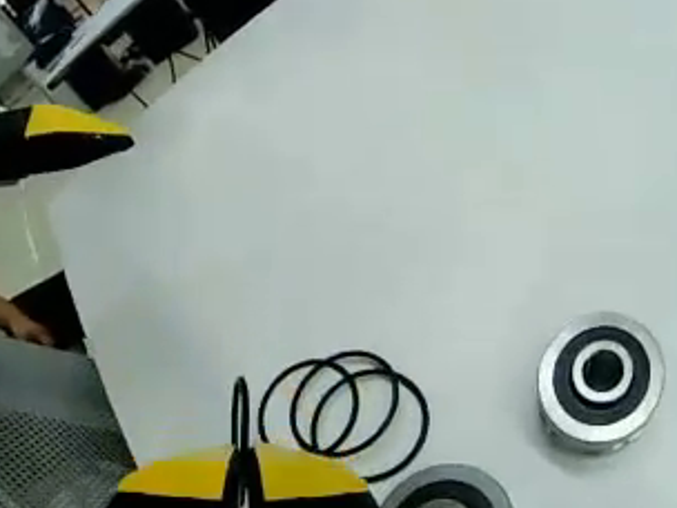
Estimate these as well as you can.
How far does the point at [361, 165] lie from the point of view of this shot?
261 mm
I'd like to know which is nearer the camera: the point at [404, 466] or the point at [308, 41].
the point at [404, 466]
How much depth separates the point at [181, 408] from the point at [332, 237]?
31 mm
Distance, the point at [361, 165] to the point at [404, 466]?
164 mm
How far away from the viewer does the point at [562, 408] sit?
122 mm
